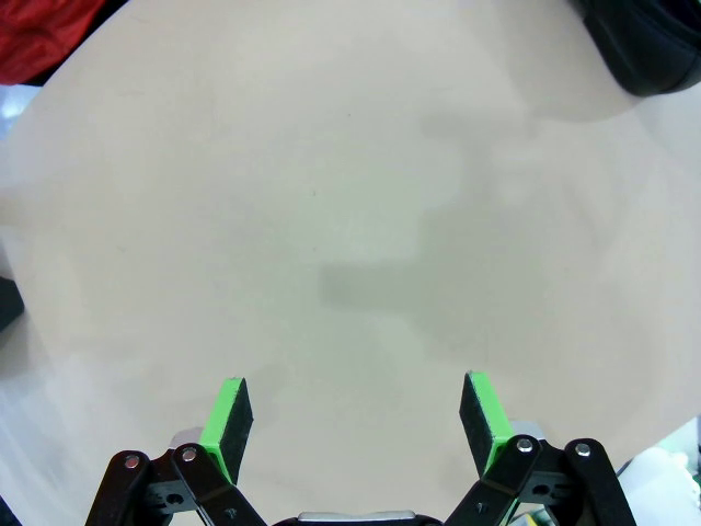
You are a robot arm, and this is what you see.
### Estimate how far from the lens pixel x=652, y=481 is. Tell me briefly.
Its depth is about 0.344 meters.

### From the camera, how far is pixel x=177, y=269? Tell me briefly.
The depth is 0.300 meters.

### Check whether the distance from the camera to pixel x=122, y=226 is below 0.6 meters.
yep

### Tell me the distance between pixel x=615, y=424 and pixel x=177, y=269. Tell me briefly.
It comes to 0.392 meters.

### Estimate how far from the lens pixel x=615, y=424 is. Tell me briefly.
Maybe 0.270 meters.

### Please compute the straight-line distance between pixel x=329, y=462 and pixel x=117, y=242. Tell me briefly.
They're about 0.264 meters apart.

